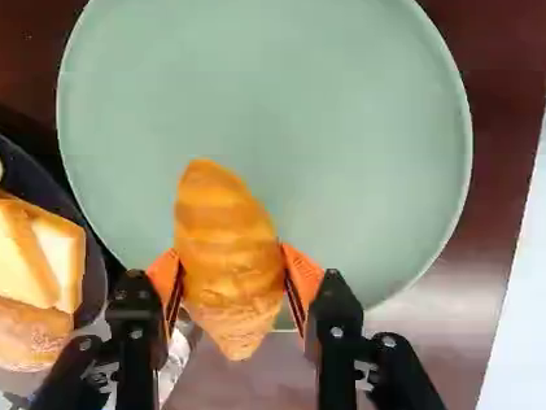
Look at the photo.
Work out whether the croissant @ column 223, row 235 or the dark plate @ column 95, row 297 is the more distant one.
dark plate

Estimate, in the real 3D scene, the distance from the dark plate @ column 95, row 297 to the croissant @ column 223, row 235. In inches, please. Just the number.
8.5

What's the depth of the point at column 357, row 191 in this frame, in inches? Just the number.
7.5

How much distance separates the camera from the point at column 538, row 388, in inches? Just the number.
47.4

